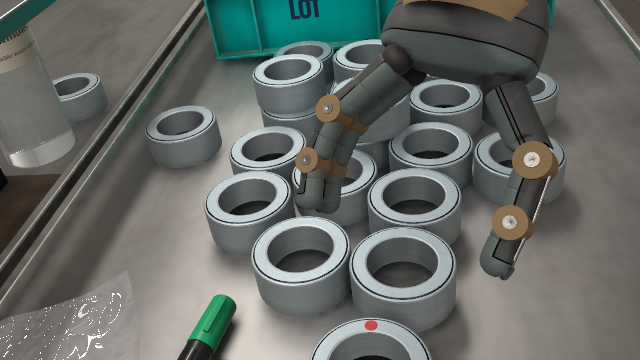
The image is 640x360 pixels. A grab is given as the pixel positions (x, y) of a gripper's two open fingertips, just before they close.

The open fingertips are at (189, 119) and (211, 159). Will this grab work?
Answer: Yes

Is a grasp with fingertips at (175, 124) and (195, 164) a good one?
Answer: Yes

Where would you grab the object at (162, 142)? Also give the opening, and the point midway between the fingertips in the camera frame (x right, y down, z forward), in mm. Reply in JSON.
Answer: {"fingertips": [[140, 155], [230, 130]], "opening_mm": 89, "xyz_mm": [-129, -36, 564]}

